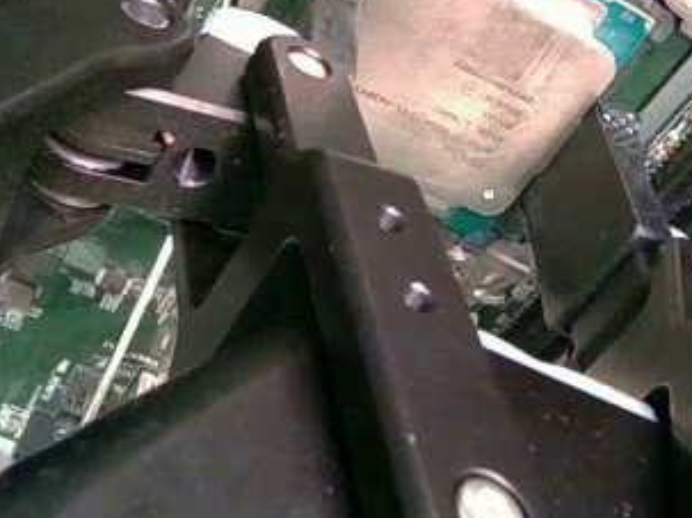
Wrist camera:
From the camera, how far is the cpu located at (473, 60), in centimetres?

13.8 centimetres

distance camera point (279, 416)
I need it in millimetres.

70 millimetres

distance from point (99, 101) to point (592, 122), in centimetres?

7.9 centimetres

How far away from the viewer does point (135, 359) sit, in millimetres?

208 millimetres

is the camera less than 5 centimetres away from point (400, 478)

No

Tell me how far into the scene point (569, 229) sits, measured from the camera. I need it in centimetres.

13.6 centimetres

